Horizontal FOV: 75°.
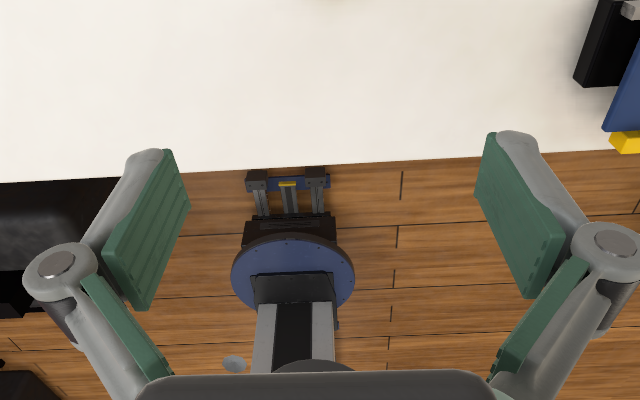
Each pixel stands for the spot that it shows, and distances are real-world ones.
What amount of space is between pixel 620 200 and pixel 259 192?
1.319 meters

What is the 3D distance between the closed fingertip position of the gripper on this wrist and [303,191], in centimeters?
136.7

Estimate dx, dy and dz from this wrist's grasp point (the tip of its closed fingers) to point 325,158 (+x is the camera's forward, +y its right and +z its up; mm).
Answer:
(353, 4, 39)

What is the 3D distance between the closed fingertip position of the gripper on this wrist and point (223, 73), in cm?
32.4

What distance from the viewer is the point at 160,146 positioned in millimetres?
477

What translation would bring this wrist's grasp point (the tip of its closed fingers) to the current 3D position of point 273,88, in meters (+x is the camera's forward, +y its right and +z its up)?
(0.296, -0.051, 0.106)

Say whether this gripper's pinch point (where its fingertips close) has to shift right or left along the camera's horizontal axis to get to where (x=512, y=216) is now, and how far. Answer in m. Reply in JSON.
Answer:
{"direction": "right", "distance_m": 0.048}

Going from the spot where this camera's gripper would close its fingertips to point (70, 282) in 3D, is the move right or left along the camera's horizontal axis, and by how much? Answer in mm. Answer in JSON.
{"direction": "left", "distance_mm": 57}

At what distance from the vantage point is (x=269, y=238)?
1340 millimetres

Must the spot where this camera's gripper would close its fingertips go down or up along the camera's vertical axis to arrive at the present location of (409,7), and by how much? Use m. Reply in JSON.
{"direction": "up", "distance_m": 0.166}

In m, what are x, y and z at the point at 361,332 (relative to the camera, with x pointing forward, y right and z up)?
(2.094, 0.208, -0.664)

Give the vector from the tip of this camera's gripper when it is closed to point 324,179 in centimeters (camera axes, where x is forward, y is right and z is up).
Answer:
(125.2, 1.2, 5.8)

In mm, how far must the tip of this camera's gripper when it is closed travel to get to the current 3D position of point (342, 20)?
298

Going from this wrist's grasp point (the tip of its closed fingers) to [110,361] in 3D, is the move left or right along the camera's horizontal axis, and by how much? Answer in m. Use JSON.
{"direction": "left", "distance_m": 0.044}

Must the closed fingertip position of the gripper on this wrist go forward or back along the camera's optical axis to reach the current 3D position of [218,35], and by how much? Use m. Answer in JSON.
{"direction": "forward", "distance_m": 0.261}

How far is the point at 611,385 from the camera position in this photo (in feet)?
8.117

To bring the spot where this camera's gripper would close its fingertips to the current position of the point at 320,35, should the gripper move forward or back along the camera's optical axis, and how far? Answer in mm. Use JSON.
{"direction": "forward", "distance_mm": 261}

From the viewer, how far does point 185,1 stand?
0.377 metres

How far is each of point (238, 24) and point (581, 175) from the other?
1461 millimetres
